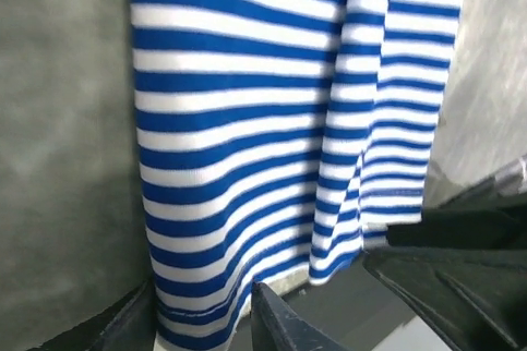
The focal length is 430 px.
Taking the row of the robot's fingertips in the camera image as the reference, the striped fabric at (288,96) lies above it.
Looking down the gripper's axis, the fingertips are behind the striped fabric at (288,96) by 4.6 cm.
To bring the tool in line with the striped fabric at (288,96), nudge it right.
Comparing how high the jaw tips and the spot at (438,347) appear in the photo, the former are higher.
